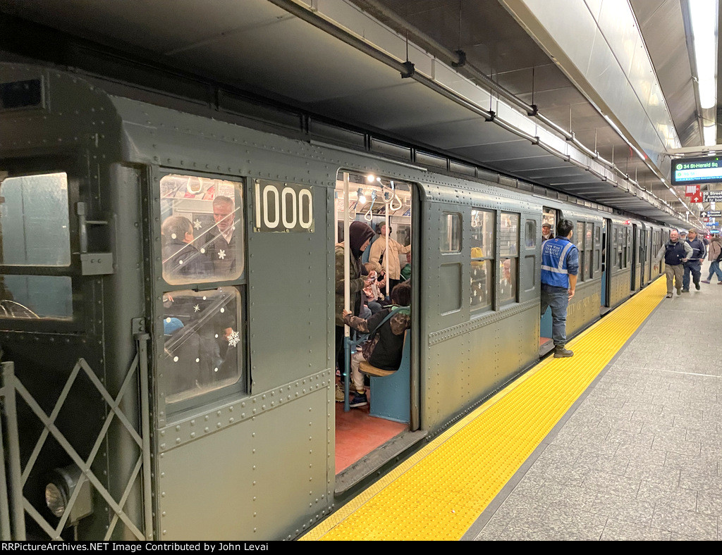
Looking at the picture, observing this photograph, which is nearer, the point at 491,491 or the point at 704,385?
the point at 491,491

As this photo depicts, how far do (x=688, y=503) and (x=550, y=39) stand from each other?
3434mm

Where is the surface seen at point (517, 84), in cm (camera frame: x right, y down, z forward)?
(203, -251, 626)

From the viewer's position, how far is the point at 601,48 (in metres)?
5.30

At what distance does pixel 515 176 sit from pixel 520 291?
7.40ft

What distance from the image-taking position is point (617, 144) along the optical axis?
27.5 ft

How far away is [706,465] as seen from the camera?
3838 millimetres

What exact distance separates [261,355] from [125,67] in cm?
171

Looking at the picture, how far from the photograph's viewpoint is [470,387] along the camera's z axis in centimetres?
505

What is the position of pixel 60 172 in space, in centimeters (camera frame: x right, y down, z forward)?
(-129, -45, 208)

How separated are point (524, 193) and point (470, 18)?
2399 millimetres

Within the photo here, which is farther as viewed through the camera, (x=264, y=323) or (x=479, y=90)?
(x=479, y=90)

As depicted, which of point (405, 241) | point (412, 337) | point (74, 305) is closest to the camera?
point (74, 305)

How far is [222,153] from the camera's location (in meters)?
2.36

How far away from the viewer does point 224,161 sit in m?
2.36

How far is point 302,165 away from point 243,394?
134 cm

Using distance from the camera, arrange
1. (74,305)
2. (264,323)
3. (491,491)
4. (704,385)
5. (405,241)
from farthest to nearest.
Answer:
(405,241) → (704,385) → (491,491) → (264,323) → (74,305)

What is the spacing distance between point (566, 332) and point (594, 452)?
4.52 meters

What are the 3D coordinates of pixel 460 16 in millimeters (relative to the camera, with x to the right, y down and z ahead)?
(872, -2284, 4223)

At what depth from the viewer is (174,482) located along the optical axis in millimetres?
2154

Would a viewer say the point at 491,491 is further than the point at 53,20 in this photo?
Yes

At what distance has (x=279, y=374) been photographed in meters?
2.75

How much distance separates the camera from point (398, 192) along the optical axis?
26.1 feet
